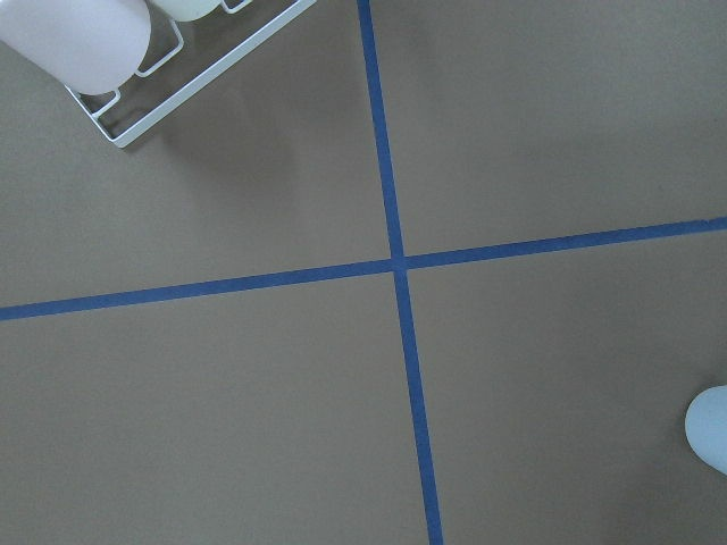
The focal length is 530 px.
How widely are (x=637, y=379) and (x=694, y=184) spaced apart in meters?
0.155

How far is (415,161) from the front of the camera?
40.9cm

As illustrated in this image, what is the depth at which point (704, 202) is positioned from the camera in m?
0.398

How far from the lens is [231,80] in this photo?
0.423m

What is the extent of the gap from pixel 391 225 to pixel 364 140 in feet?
0.233

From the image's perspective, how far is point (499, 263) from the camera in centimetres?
39.7

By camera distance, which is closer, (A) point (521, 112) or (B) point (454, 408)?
(B) point (454, 408)

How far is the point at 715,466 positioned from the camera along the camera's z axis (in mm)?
341

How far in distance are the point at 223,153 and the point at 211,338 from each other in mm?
145

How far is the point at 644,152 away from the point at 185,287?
366 mm

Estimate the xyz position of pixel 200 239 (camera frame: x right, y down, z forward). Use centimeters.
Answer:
(-12.6, -2.8, 40.8)

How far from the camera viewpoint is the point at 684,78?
411mm

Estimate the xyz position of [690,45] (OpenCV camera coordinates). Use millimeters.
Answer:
(257, -181, 414)

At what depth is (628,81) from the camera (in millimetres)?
412

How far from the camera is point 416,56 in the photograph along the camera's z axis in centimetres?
42.0

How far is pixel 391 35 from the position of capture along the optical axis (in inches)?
16.66

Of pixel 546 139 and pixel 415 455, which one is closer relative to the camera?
pixel 415 455

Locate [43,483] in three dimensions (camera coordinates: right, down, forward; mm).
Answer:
(-237, 154, 389)

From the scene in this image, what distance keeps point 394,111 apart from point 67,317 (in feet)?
0.977

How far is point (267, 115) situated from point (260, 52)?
5.3 cm
